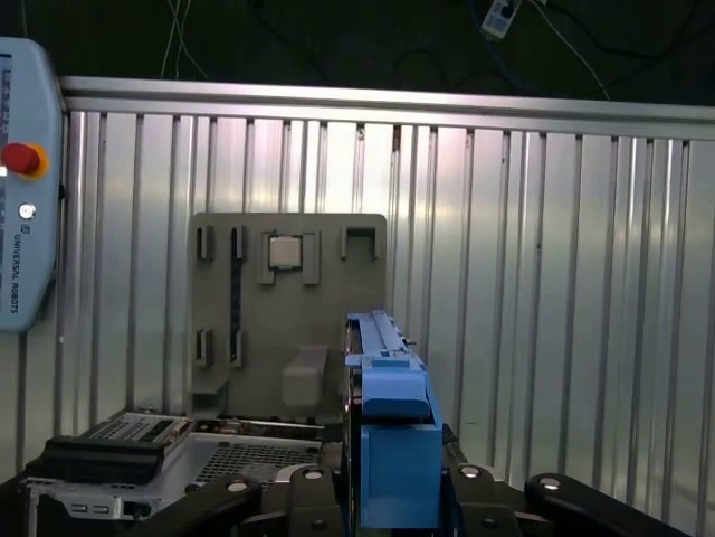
The camera is separated from the blue bracket at column 390, row 392 by 118 millimeters.
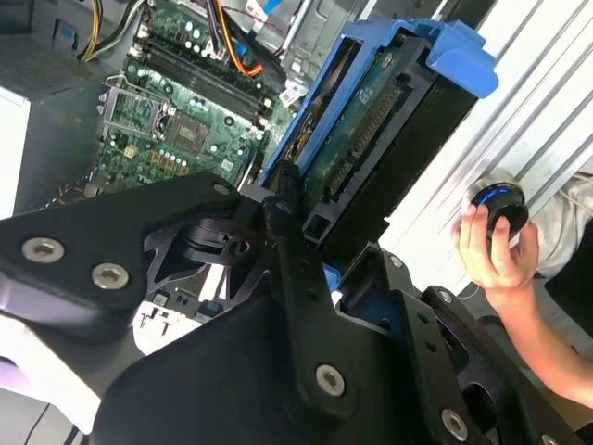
The camera is separated from the black knob at column 498, row 207 by 430 millimeters.
